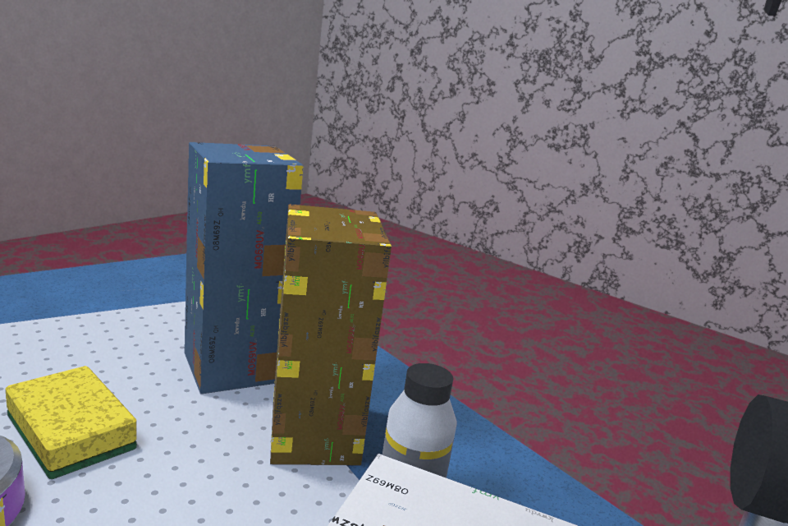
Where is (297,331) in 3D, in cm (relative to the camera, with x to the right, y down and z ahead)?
(-6.5, 4.6, 41.6)

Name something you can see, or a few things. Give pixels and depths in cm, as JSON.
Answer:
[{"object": "sponge", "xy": [70, 421], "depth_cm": 42.7}]

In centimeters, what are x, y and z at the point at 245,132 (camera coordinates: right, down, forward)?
(-96.2, -84.0, 402.0)

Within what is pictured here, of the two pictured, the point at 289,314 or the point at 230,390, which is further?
the point at 230,390

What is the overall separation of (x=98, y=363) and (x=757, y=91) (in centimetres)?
312.7

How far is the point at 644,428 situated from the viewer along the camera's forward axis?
2.195 meters

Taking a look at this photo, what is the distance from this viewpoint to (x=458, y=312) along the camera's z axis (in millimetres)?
2939

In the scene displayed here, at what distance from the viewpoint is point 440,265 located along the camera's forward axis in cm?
353.2

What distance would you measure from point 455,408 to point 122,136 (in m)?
3.285

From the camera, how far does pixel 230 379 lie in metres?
0.530

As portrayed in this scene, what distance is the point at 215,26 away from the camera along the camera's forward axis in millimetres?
3608

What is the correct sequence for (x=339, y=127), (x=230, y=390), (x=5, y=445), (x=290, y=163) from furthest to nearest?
(x=339, y=127) > (x=230, y=390) > (x=290, y=163) > (x=5, y=445)

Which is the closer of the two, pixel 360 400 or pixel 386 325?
pixel 360 400

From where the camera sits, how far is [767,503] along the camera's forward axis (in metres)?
0.262

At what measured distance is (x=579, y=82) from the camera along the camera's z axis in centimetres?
331.7

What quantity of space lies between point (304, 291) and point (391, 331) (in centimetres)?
226.3

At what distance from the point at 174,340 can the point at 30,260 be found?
105.11 inches

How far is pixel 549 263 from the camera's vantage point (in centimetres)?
362.3
